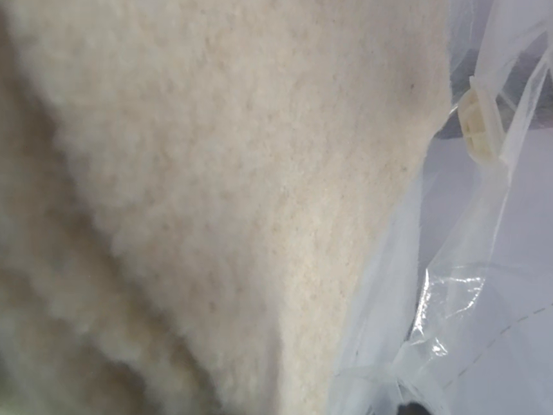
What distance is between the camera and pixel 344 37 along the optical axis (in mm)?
144

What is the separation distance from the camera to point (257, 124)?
0.105 meters

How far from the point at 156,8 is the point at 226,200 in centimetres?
4.1

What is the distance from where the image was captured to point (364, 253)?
0.196m

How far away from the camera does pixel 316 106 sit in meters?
0.133

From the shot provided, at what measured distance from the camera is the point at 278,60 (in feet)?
0.361

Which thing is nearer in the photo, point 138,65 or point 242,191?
point 138,65

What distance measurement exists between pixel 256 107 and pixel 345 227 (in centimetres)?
7.7

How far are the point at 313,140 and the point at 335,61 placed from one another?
0.090ft

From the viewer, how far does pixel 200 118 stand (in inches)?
3.38

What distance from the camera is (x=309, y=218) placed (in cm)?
13.9

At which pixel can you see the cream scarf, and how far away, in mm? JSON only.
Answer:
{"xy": [199, 67], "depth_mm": 83}

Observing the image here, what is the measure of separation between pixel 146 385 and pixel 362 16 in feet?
0.431

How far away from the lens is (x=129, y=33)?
0.067 meters

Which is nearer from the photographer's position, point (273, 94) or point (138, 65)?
point (138, 65)

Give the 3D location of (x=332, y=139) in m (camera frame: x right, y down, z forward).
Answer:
(0.019, -0.022, 0.147)

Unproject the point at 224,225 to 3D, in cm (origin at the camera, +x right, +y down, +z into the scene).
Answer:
(-1.2, 0.4, 9.9)
